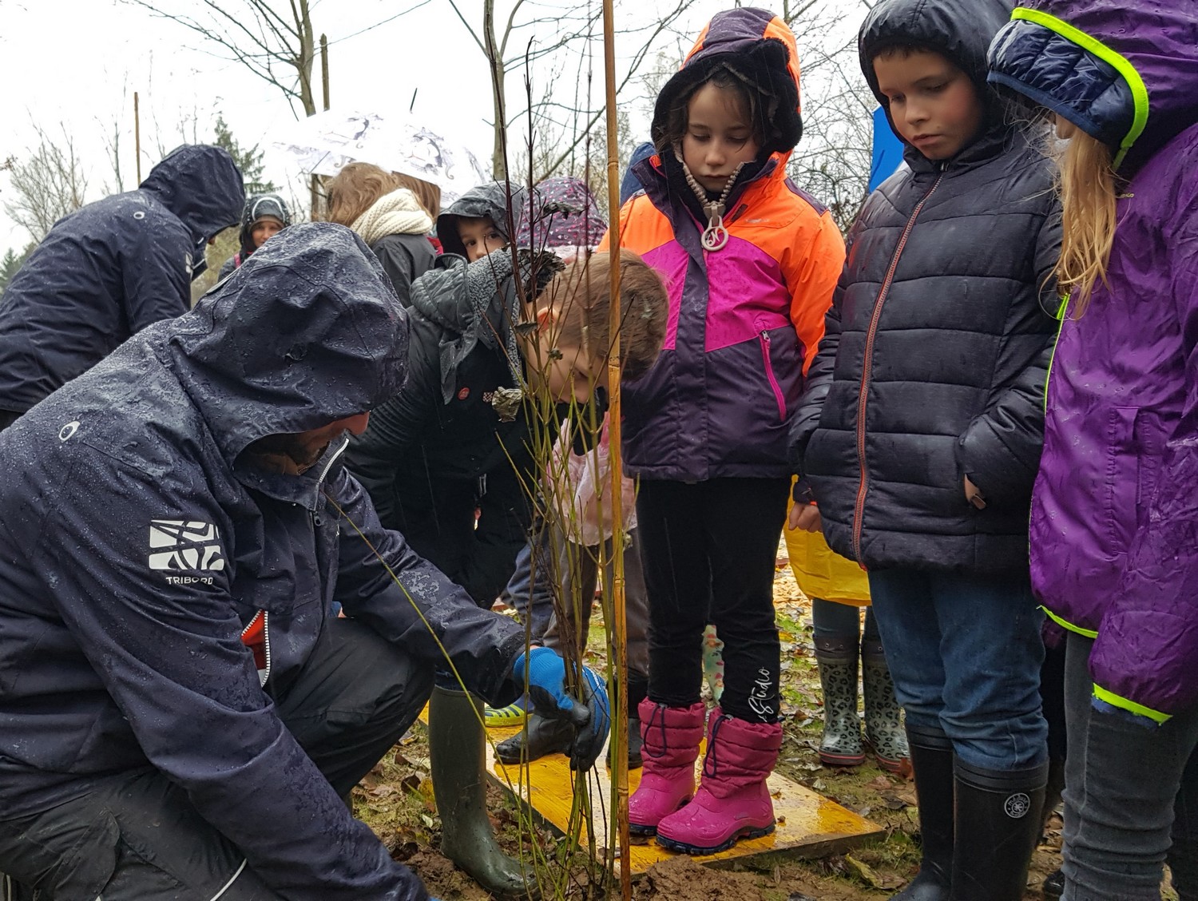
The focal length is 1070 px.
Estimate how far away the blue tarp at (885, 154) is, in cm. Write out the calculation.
Edge pixels: (879, 107), (874, 190)
Real size ≈ 31.2 cm
Size in the image = √((879 - 874)² + (190 - 107)²) = 83 px
Depth = focal length · real size / size in the image = 1070 · 31.2 / 83 = 402.2 cm
